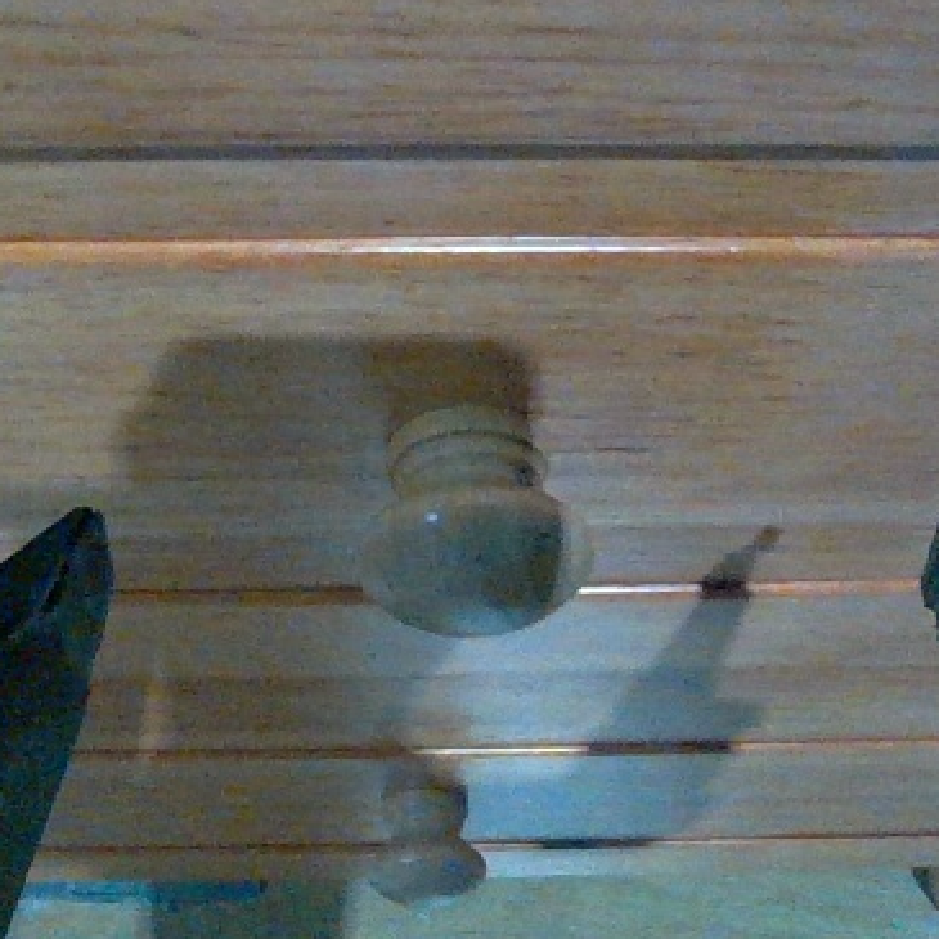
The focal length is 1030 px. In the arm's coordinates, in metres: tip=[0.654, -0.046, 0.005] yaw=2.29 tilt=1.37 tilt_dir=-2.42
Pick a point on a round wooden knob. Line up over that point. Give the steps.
Round wooden knob: pixel (472, 554)
Spot straight below the gripper: (513, 555)
Error right in the image ≈ -0.004 m
Error up in the image ≈ 0.000 m
Image right, in the arm's axes = (cos(yaw), sin(yaw)) = (cos(2.29), sin(2.29)) = (-0.659, 0.752)
Image up, in the arm's axes = (-sin(yaw), cos(yaw)) = (-0.752, -0.659)
Move = error right × image right + error up × image up = -0.004 × (-0.659, 0.752) + 0.000 × (-0.752, -0.659) = (0.003, -0.003) m
Goal = tip + move = (0.654, -0.046) + (0.003, -0.003) = (0.657, -0.049) m
Distance to move = √(0.003² + (-0.003)²) = 0.004 m
Lined up before moving (within 0.02 m)? 0.004 < 0.02, so yes
